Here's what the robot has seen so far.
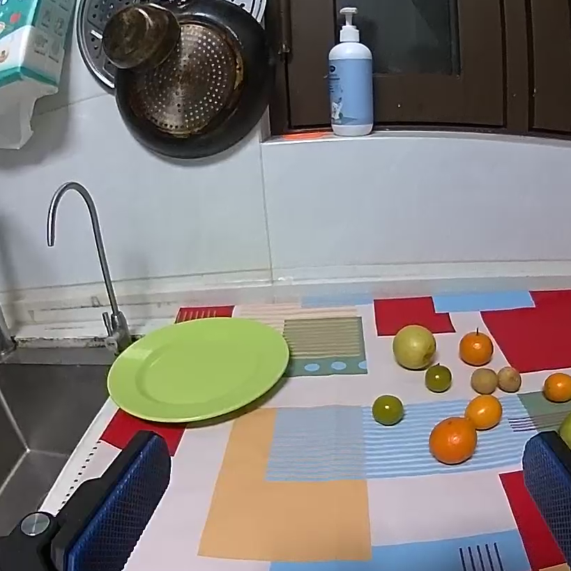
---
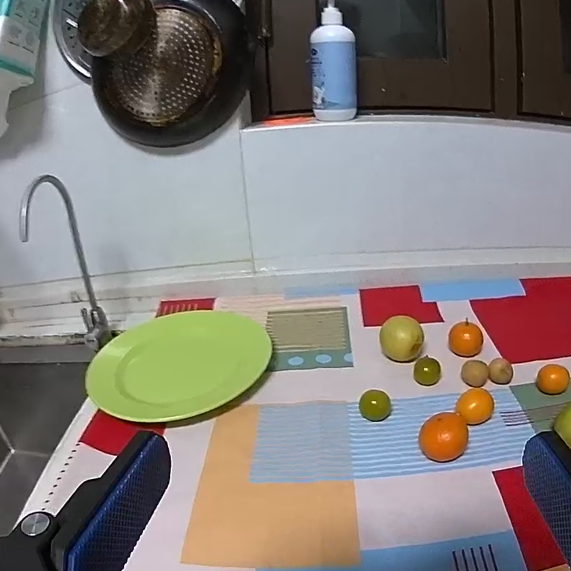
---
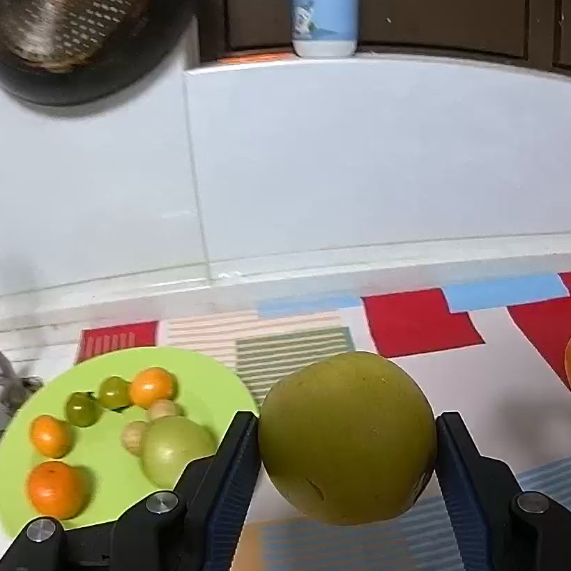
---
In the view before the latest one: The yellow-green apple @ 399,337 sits 45 centimetres from the camera.
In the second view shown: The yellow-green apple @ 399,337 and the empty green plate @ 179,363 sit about 25 centimetres from each other.
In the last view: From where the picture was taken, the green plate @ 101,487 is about 25 centimetres away.
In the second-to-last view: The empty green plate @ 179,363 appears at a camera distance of 47 centimetres.
